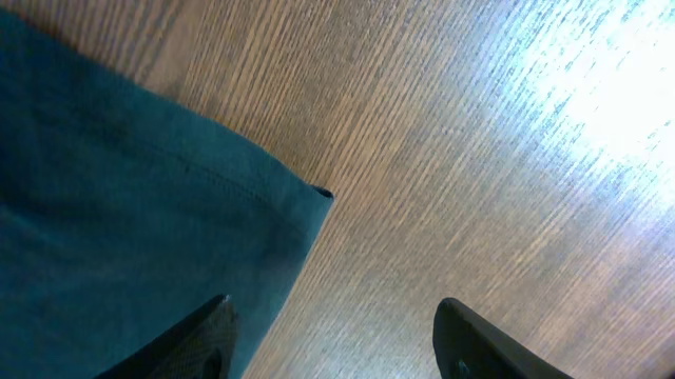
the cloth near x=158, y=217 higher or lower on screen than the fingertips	Higher
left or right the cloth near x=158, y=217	Left
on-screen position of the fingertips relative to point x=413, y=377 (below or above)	Above
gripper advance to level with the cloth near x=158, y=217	7.5 centimetres
